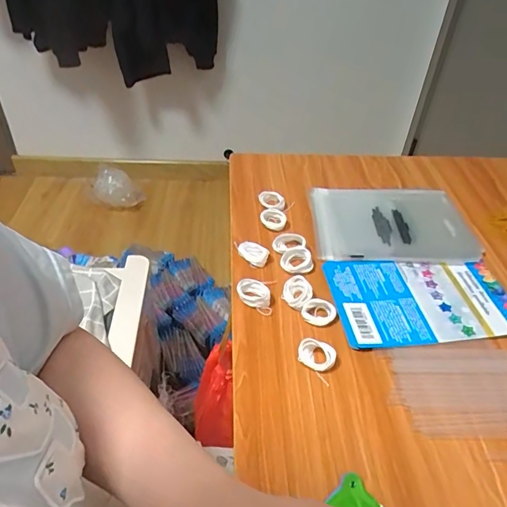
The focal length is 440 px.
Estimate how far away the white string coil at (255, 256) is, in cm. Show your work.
Edge pixels: (236, 246), (266, 263)
Real size ~ 3.9 cm
Size in pixels = sqrt((266 - 236)**2 + (263 - 246)**2) = 34 px
Distance from the camera = focal length * real size / size in pixels = 440 * 3.9 / 34 = 50.5 cm
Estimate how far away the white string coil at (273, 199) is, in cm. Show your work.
Edge pixels: (258, 198), (285, 202)
Real size ~ 3.6 cm
Size in pixels = sqrt((285 - 258)**2 + (202 - 198)**2) = 27 px
Distance from the camera = focal length * real size / size in pixels = 440 * 3.6 / 27 = 58.7 cm
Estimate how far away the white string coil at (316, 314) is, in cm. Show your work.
Edge pixels: (300, 312), (336, 312)
Real size ~ 3.6 cm
Size in pixels = 336 - 300 = 36 px
Distance from the camera = focal length * real size / size in pixels = 440 * 3.6 / 36 = 44.0 cm
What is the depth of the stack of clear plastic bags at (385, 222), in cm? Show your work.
Edge pixels: (315, 234), (476, 236)
Real size ~ 20.4 cm
Size in pixels = sqrt((476 - 315)**2 + (236 - 234)**2) = 161 px
Distance from the camera = focal length * real size / size in pixels = 440 * 20.4 / 161 = 55.8 cm
